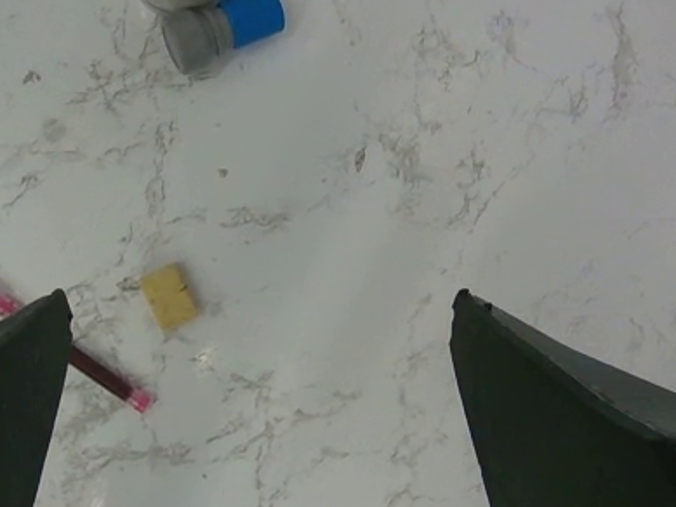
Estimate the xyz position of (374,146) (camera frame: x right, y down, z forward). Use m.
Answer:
(0.021, -0.063, 0.403)

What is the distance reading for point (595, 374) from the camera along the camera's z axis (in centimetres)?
10.4

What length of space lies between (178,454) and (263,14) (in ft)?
0.811

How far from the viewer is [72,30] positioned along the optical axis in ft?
1.185

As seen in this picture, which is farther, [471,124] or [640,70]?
[640,70]

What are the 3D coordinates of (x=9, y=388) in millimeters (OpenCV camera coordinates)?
(-57, 23, 113)

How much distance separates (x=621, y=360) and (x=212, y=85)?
30.0 cm

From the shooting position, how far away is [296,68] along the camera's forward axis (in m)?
0.392

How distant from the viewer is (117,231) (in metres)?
0.368

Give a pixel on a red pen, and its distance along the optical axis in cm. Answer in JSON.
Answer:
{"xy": [106, 377], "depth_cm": 36.1}

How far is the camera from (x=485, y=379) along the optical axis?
0.131m

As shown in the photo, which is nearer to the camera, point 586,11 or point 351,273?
point 351,273

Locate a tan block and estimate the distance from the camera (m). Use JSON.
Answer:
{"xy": [169, 296], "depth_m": 0.365}

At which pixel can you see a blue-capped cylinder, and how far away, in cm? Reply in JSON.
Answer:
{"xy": [223, 30], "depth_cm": 35.4}

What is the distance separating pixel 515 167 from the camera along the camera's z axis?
1.394 ft

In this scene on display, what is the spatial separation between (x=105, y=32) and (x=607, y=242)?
1.075ft

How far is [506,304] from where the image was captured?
424mm

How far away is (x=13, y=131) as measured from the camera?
0.354 meters

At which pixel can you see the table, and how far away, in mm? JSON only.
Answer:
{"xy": [261, 306], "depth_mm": 388}

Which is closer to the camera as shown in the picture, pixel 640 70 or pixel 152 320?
pixel 152 320

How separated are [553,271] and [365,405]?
14.1 centimetres
